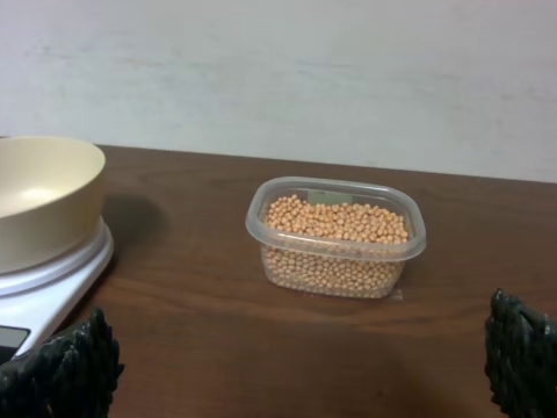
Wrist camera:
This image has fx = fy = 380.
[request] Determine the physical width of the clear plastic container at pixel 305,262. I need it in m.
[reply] 0.147 meters
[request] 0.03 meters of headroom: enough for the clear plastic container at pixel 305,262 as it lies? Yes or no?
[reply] no
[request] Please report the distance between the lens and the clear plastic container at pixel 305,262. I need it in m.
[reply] 0.325 meters
